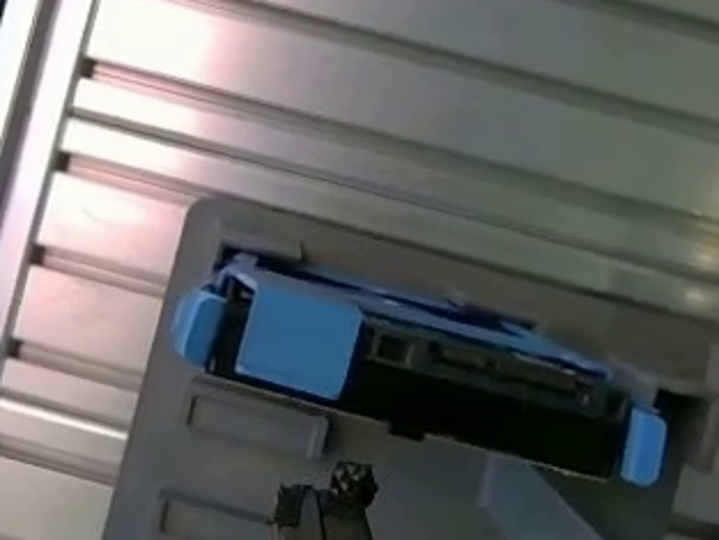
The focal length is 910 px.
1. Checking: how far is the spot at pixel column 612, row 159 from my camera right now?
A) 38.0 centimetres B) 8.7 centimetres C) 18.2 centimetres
A
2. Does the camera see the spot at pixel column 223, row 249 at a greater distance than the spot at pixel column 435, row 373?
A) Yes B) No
A
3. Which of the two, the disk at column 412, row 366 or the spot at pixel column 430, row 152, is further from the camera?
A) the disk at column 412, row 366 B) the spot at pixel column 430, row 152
B
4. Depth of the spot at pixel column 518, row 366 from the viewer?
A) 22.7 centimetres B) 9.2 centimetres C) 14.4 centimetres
A
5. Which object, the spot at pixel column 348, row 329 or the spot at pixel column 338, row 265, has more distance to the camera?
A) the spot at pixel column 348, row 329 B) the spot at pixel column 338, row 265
B
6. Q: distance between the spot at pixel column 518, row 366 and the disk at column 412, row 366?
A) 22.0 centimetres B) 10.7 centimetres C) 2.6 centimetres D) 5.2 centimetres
C
